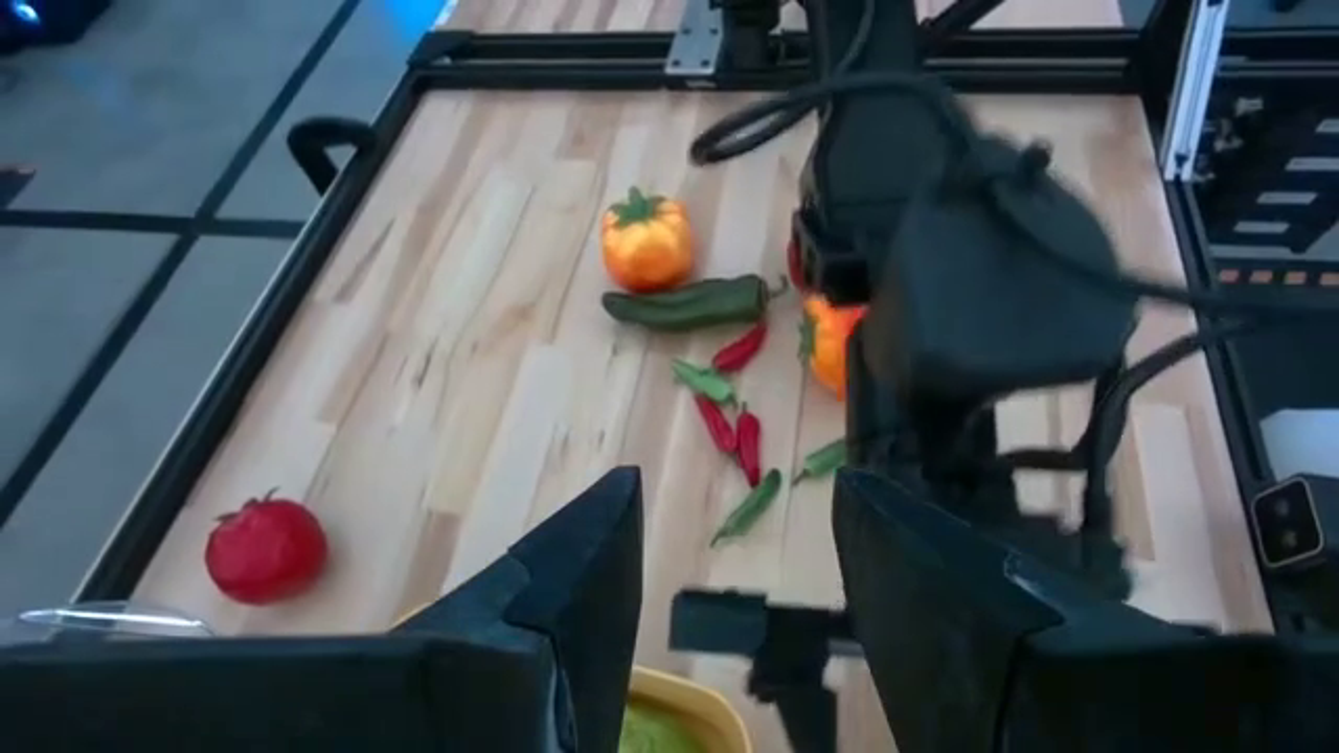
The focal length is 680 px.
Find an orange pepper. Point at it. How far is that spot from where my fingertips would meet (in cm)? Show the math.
Where the fingertips would meet: pixel (739, 502), depth ≈ 11.0 cm
Orange pepper: pixel (643, 226), depth ≈ 51.6 cm
Ahead = object depth − fingertip depth = 51.6 − 11.0 = 40.6 cm
Right of the fingertips ≈ -3.5 cm
Down from the fingertips ≈ -13.8 cm
Total distance = √(ahead² + right² + down²) = √(40.6² + (-3.5)² + (-13.8)²) = 43.0 cm
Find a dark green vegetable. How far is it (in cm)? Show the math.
Location: (714, 302)
Opposite edges: (611, 315), (775, 295)
Span in the image = √((775 − 611)² + (315 − 295)²) = 165 px
True span ≈ 12.8 cm
Depth = focal length × true span / span in the image = 680 × 12.8 / 165 = 52.8 cm
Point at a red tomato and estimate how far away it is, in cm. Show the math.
Location: (266, 540)
Opposite edges: (243, 506), (287, 596)
Span in the image = √((287 − 243)² + (596 − 506)²) = 100 px
True span ≈ 6.4 cm
Depth = focal length × true span / span in the image = 680 × 6.4 / 100 = 43.5 cm
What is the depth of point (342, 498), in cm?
49.9
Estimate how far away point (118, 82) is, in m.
2.591
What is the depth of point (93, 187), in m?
2.244
